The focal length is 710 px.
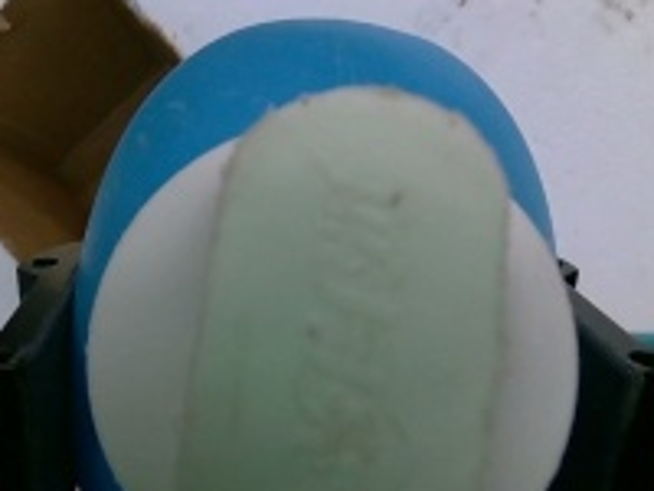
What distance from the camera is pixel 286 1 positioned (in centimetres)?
42.9

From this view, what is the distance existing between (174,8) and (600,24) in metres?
0.244

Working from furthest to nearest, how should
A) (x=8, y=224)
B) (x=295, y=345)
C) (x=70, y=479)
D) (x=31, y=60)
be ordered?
(x=31, y=60)
(x=8, y=224)
(x=70, y=479)
(x=295, y=345)

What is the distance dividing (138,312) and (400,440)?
0.087ft

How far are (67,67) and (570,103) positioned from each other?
277 millimetres

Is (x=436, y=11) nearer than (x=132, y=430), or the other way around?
(x=132, y=430)

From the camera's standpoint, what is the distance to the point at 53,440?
0.266 ft

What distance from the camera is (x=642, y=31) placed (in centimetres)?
42.7

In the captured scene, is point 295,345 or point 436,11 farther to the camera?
point 436,11

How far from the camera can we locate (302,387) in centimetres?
6.1

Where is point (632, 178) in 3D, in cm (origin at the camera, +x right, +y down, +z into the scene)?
(16.7, -3.7, 42.4)

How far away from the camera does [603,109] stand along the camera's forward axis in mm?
426

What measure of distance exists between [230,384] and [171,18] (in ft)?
1.340

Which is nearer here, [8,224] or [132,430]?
[132,430]

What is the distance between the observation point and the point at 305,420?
2.43 inches

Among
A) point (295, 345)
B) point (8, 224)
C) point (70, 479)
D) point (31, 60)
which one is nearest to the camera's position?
point (295, 345)

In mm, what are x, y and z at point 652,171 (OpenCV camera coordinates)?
(177, -40, 424)

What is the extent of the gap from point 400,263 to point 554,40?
402 millimetres

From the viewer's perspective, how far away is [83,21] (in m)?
0.323

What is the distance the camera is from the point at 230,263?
0.060 metres

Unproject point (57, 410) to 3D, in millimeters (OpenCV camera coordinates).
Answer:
(-33, 20, 83)

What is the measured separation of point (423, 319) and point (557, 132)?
0.389 metres

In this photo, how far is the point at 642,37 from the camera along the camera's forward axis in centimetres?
42.6
